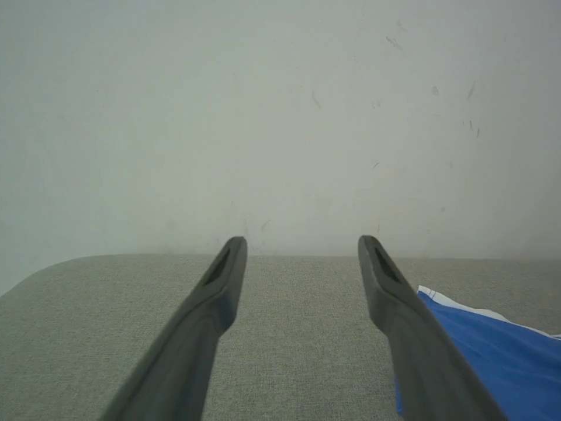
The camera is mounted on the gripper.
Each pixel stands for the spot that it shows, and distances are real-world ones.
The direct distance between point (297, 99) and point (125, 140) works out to 30 centimetres.
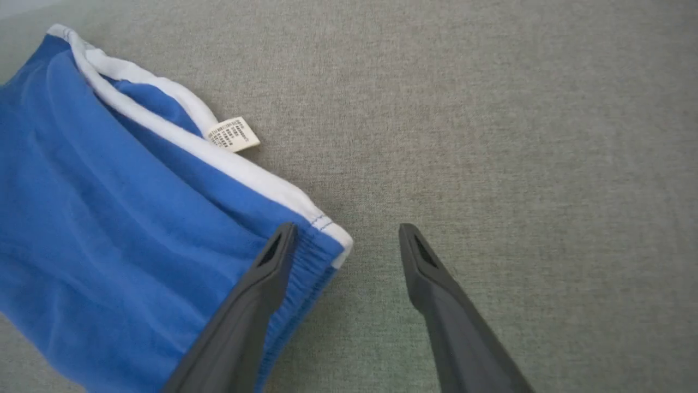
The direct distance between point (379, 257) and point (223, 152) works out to 10 centimetres.
